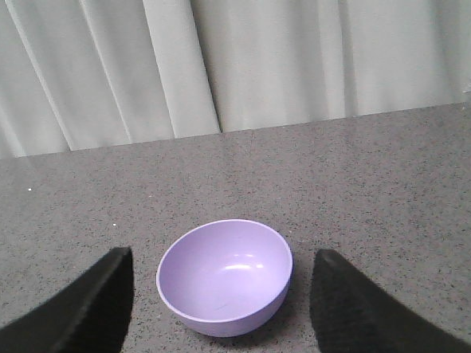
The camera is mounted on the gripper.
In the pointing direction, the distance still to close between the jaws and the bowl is 263 mm.
